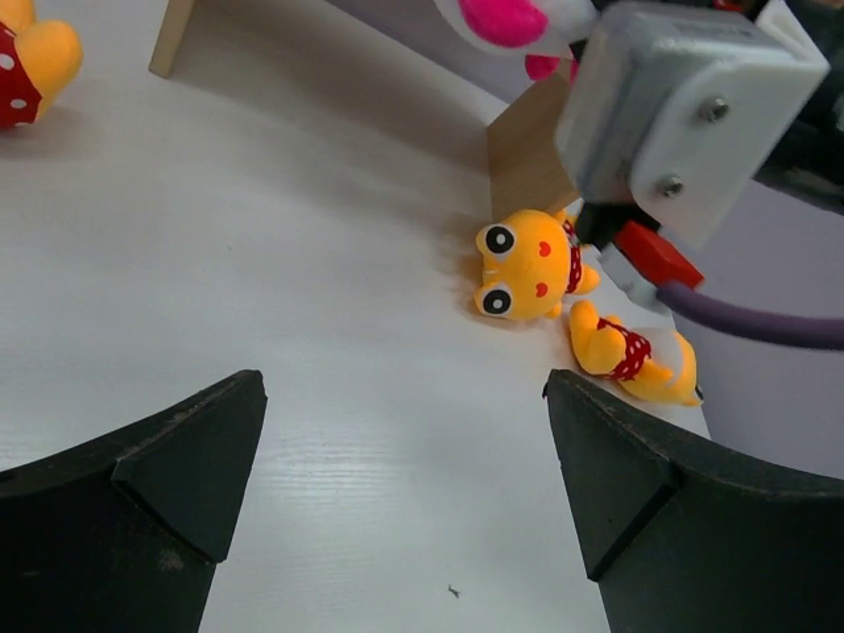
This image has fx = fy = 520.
How far are the pincers' tips from the yellow toy at pixel column 532, row 257?
1: 75.3 cm 2: 19.9 cm 3: 10.3 cm 4: 38.7 cm
Answer: 4
